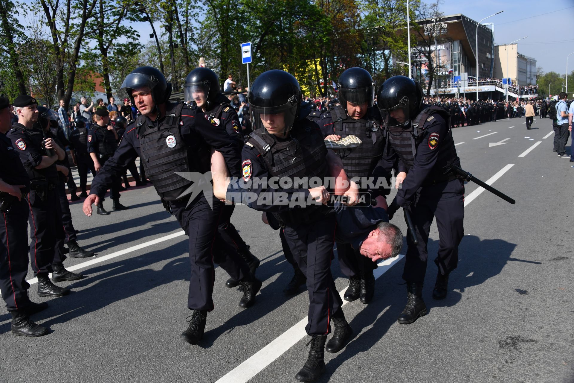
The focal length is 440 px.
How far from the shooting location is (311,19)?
31.1 meters

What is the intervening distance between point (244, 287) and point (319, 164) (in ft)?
5.33

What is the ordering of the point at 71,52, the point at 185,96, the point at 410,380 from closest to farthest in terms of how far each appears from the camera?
the point at 410,380, the point at 185,96, the point at 71,52

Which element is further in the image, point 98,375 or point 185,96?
point 185,96

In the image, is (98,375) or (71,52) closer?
(98,375)

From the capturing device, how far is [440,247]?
3746mm

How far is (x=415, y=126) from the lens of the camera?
3.43 m

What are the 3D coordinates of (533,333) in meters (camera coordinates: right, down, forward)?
(1.76, 1.01, 3.16)

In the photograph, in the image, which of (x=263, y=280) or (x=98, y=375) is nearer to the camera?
(x=98, y=375)

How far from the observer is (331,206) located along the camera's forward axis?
9.64 feet

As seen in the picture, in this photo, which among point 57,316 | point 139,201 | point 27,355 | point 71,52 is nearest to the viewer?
point 27,355

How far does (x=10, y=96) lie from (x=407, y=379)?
18705 millimetres

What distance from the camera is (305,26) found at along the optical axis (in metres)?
31.7

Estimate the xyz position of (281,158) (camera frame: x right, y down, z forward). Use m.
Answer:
(-0.03, -0.21, 2.78)

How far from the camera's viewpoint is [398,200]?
3.45 metres

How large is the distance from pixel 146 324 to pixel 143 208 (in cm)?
518

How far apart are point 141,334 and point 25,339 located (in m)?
0.94

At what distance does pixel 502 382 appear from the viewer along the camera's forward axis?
2635 mm

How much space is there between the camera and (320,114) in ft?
14.4

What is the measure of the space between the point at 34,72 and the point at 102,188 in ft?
48.6

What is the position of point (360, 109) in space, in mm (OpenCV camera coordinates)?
(639, -704, 3830)

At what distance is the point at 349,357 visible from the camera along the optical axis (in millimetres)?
3029

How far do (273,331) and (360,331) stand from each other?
2.19ft
